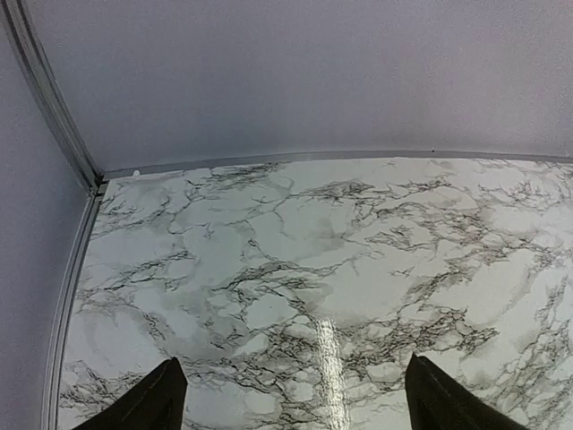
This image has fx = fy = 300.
I'd like the distance from the camera to pixel x=366, y=61. (in centimeters) No need to be exact.
38 centimeters.

Give an estimate of the distance between pixel x=285, y=213 and pixel x=90, y=166. (in centimeters) No need to be exact.
37 centimeters.

Tell me the distance from the viewpoint to pixel x=35, y=305. (in centimeters) No need to be exact.
31 centimeters.

